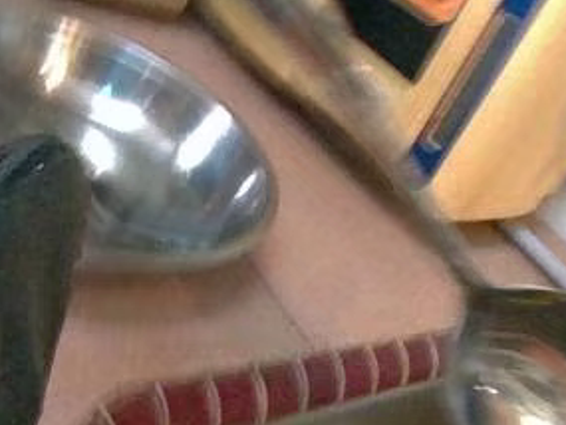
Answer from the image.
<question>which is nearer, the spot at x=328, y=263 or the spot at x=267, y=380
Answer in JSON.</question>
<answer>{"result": "spot at x=267, y=380"}</answer>
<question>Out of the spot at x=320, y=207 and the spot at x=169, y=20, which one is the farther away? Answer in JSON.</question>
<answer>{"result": "spot at x=169, y=20"}</answer>
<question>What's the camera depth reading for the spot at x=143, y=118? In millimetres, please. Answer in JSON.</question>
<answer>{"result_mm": 337}</answer>
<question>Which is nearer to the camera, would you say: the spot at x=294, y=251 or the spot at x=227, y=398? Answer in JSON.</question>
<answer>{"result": "spot at x=227, y=398"}</answer>
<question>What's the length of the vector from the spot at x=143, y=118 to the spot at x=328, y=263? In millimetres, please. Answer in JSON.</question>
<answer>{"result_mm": 100}</answer>
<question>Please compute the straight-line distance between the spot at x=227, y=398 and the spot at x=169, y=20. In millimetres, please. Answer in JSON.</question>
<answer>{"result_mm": 295}</answer>
